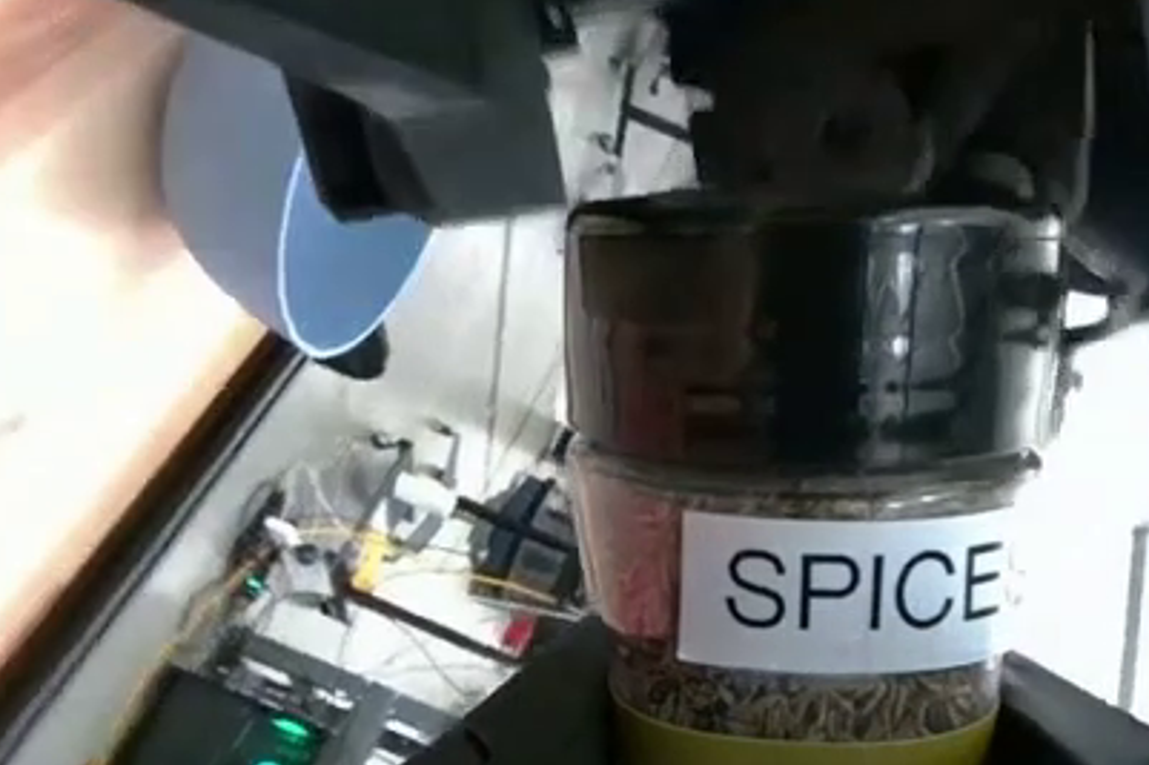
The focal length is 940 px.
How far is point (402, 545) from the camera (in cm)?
366.9
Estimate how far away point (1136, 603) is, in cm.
426.0
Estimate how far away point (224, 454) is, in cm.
44.9
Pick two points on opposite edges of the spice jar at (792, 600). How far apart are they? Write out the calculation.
True span ≈ 3.6 cm
Opposite edges: (594, 600), (1015, 600)
Span in pixels = 1015 − 594 = 421 px
